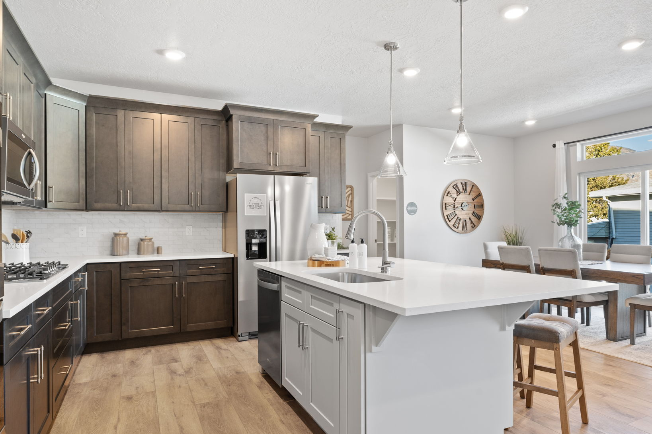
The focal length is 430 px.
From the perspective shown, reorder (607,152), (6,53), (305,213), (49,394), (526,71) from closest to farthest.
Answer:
(49,394) → (6,53) → (526,71) → (305,213) → (607,152)

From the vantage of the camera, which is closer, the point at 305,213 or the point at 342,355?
the point at 342,355

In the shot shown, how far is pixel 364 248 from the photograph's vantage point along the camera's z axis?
9.96 feet

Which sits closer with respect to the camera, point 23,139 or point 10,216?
point 23,139

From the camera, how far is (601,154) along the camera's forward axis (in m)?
5.74

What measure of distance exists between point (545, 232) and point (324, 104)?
3.92 meters

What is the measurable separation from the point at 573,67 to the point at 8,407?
455 cm

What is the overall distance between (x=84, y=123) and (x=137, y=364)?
2281 millimetres

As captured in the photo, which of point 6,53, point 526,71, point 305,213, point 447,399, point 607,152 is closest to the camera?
point 447,399

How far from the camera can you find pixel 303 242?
4725 mm

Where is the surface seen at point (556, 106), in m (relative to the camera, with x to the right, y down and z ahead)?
(2.82, -1.36, 5.11)

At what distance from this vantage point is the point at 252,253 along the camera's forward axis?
4470mm

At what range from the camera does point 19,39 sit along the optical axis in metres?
2.97

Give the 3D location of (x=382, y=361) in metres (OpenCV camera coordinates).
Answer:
(0.24, 0.61, 1.81)

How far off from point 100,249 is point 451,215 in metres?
4.69

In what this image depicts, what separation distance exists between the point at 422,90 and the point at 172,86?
2556 mm

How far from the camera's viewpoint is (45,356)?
2.24 metres

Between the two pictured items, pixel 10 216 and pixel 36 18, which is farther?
pixel 10 216

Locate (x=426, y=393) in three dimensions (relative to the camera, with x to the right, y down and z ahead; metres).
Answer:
(0.45, 0.78, 1.88)

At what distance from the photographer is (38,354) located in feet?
6.76

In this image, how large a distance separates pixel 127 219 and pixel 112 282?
0.82m

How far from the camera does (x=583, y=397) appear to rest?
7.47 feet

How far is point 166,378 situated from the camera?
3333 mm
